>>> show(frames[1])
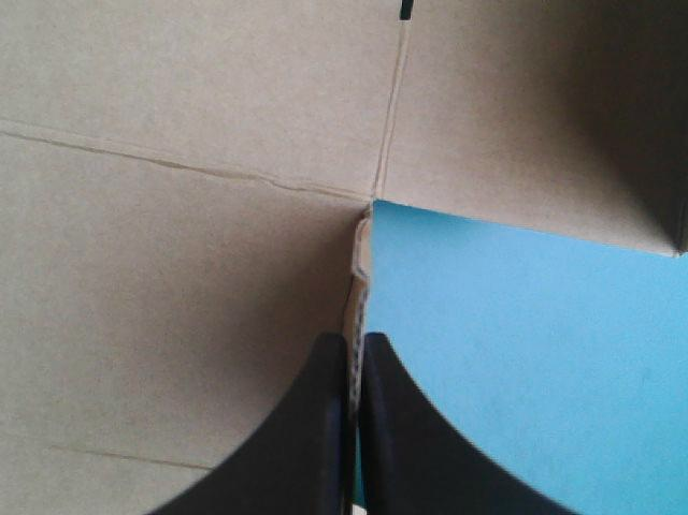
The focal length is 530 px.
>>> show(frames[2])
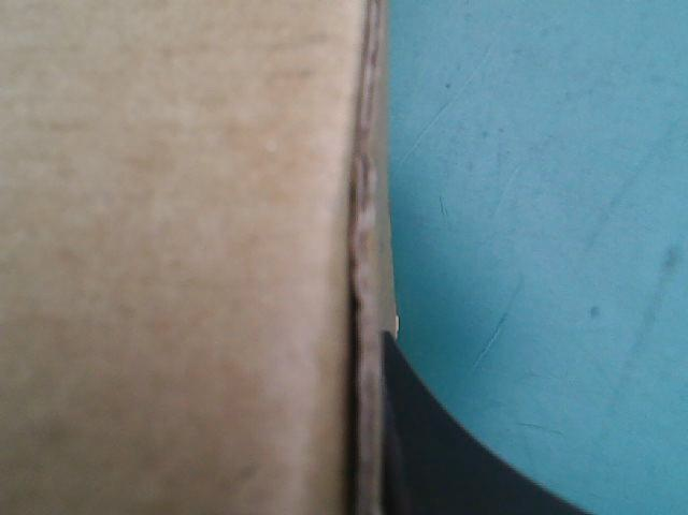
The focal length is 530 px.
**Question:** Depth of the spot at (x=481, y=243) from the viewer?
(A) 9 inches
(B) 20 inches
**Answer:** (A) 9 inches

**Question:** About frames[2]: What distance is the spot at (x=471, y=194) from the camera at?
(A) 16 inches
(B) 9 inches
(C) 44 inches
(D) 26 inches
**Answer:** (B) 9 inches

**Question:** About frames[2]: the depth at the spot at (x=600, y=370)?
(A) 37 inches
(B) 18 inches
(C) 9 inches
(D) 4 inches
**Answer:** (C) 9 inches

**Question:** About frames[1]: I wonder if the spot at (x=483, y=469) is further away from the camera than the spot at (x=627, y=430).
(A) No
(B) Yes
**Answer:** (A) No

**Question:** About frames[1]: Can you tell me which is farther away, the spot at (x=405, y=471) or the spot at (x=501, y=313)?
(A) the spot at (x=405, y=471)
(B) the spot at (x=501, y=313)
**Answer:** (B) the spot at (x=501, y=313)

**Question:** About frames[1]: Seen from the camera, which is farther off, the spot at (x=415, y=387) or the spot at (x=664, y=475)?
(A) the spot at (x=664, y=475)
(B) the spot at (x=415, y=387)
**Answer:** (A) the spot at (x=664, y=475)

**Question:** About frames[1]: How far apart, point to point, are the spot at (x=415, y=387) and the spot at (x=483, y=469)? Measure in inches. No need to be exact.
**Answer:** 1 inch

